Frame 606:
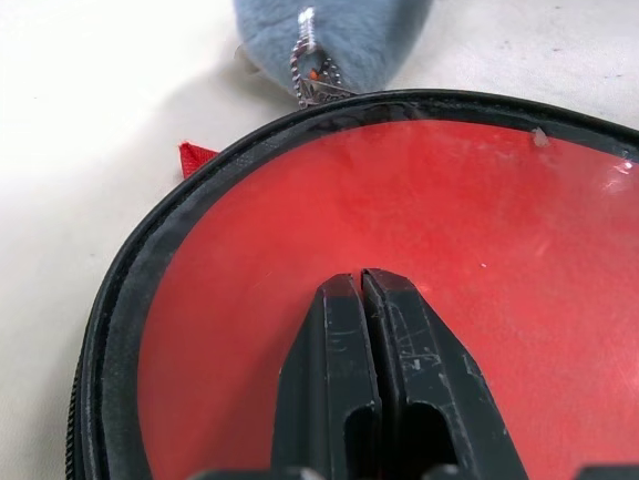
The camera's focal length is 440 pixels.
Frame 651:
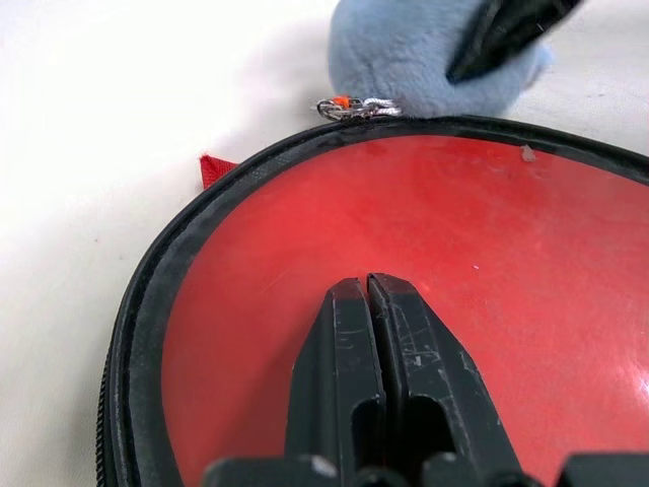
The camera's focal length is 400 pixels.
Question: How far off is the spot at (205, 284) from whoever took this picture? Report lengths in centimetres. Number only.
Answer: 10.8

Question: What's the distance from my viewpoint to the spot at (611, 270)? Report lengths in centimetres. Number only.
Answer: 11.5

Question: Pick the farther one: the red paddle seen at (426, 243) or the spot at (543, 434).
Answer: red paddle seen at (426, 243)

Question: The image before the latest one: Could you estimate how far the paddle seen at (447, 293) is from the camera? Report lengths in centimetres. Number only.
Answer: 11.0

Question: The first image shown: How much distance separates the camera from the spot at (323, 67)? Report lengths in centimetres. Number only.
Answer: 15.3

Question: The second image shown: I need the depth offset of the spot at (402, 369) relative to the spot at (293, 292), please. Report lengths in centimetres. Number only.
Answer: -4.6

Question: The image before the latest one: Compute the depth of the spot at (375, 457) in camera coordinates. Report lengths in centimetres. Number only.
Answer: 6.1

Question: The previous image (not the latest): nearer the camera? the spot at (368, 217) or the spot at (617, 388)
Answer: spot at (617, 388)

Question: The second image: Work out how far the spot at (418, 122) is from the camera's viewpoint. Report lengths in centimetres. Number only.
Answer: 14.9

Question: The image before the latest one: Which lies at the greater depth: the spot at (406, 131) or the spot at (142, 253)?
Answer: spot at (406, 131)

